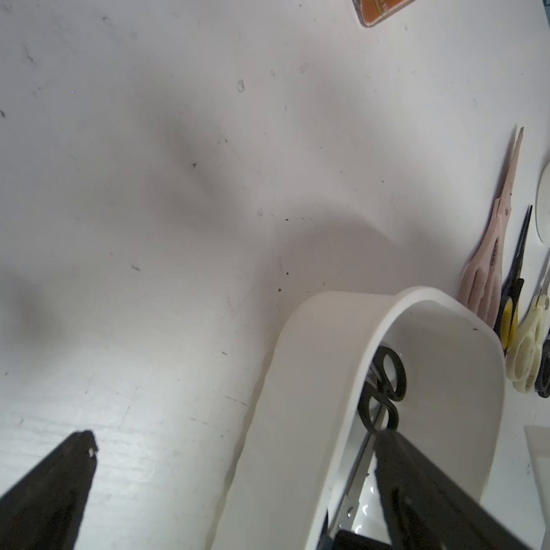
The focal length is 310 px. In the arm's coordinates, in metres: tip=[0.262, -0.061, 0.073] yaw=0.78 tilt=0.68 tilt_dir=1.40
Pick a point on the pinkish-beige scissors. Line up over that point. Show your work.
Pinkish-beige scissors: pixel (481, 279)
Where the gripper would land: (164, 370)
Gap right in the picture ≈ 0.320 m
Gap up in the picture ≈ 0.019 m
Picture right, in the arm's axes = (cos(yaw), sin(yaw)) = (cos(0.78), sin(0.78)) = (0.711, 0.703)
Picture up, in the arm's axes = (-sin(yaw), cos(yaw)) = (-0.703, 0.711)
Move = gap right * picture right + gap up * picture up = 0.320 * (0.711, 0.703) + 0.019 * (-0.703, 0.711) = (0.214, 0.238) m
Goal = tip + move = (0.262, -0.061) + (0.214, 0.238) = (0.476, 0.177) m
Length of the move = sqrt(0.214^2 + 0.238^2) = 0.320 m
Lined up before moving (within 0.02 m)? 0.320 >= 0.02, so no
